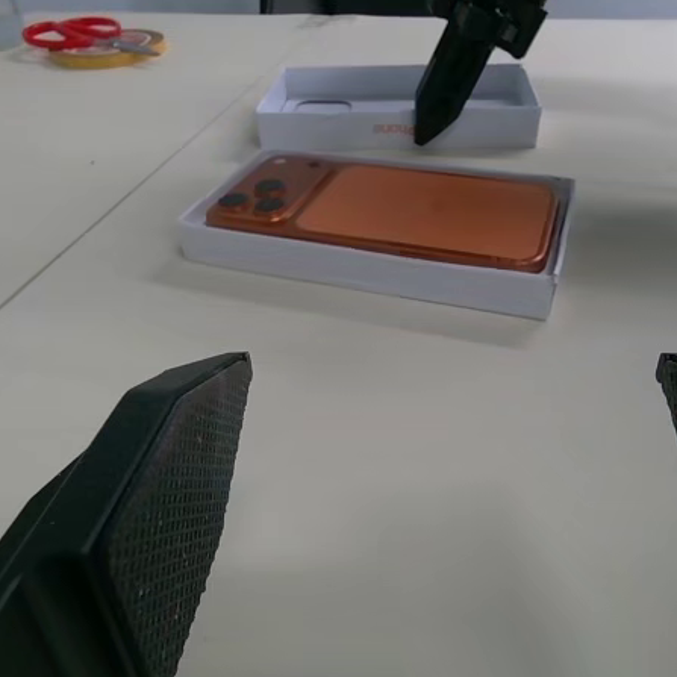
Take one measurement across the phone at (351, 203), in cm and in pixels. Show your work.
Real size ≈ 15.5 cm
Opposite edges: (229, 190), (555, 227)
Size in pixels = √((555 − 229)² + (227 − 190)²) = 328 px
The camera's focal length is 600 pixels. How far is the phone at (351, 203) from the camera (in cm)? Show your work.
Distance from the camera = focal length × real size ÷ size in pixels = 600 × 15.5 ÷ 328 = 28.4 cm
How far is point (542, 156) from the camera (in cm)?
36.0
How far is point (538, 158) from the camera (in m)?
0.359
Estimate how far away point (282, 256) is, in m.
0.263
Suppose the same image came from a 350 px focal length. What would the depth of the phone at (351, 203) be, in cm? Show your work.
Distance from the camera = focal length × real size ÷ size in pixels = 350 × 15.5 ÷ 328 = 16.5 cm
